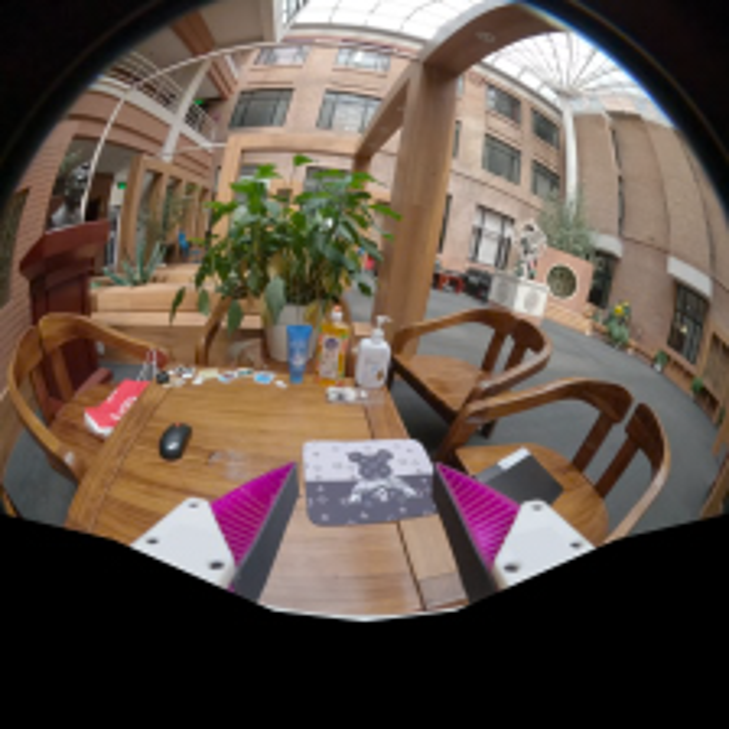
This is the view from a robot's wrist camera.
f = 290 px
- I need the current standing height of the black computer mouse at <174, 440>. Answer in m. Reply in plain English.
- It stands 0.028 meters high.
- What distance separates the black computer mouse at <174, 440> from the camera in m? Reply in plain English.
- Close to 0.434 meters.
